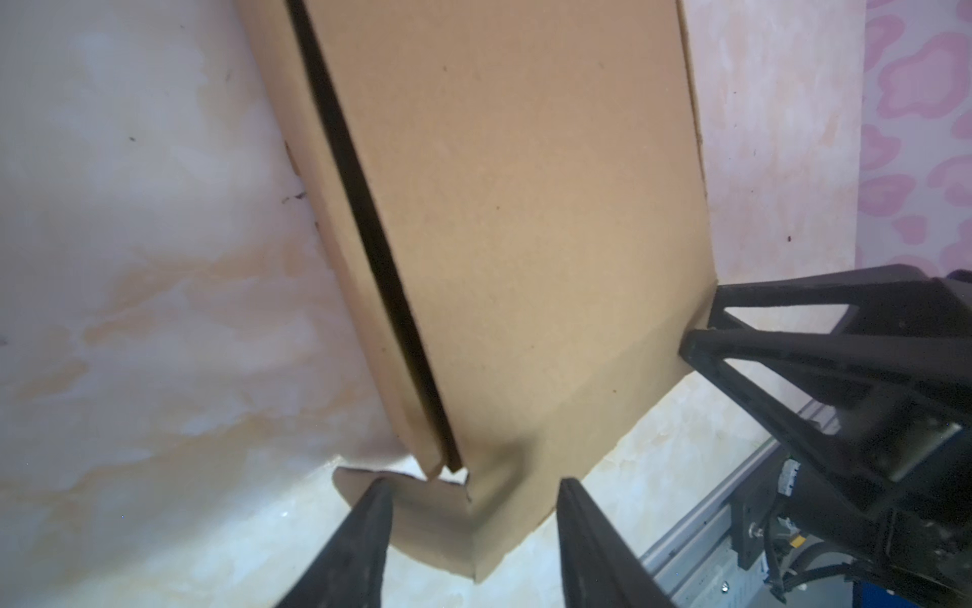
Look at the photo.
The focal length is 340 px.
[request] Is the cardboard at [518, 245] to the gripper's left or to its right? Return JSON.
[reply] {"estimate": "right"}
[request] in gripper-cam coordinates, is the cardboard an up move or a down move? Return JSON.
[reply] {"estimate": "up"}
